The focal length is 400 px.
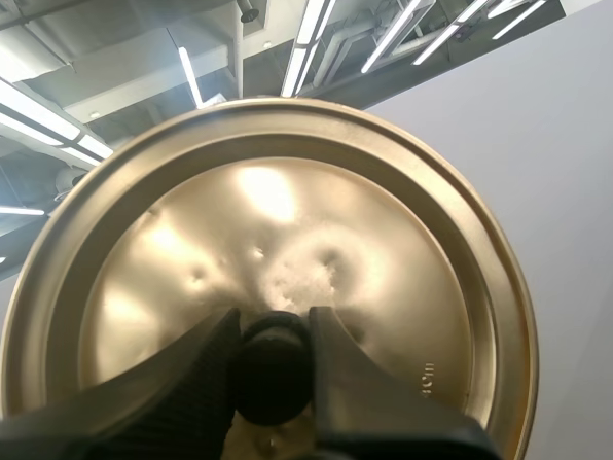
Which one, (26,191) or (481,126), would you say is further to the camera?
(26,191)

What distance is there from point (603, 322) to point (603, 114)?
0.913 ft

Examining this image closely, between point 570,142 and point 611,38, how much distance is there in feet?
0.51

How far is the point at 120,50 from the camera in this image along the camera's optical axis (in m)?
2.67

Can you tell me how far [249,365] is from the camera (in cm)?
11.6

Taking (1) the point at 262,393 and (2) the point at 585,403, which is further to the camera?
(2) the point at 585,403

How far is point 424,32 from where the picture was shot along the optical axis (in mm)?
4797

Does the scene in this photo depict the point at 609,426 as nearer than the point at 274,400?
No

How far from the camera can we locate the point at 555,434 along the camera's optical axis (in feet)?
1.69

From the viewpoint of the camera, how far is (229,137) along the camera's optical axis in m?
0.16

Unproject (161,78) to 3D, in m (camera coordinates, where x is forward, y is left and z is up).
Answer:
(3.170, 1.144, 1.200)

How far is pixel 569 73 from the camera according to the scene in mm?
506

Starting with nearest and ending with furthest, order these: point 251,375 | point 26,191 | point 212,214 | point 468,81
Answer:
point 251,375 < point 212,214 < point 468,81 < point 26,191

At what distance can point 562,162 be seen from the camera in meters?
0.51

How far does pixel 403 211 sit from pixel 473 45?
565.1 cm

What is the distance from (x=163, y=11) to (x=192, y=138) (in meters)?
2.72

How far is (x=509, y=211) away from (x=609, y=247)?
15.9cm

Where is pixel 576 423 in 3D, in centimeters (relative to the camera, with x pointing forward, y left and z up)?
(51.8, -35.8, -25.7)

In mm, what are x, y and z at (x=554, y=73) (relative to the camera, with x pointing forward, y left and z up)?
(503, -323, 203)

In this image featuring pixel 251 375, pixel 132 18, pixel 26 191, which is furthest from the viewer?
pixel 26 191

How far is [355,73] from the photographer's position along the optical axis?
15.821ft

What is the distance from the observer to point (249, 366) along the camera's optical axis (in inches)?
4.57

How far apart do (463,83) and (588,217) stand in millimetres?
246
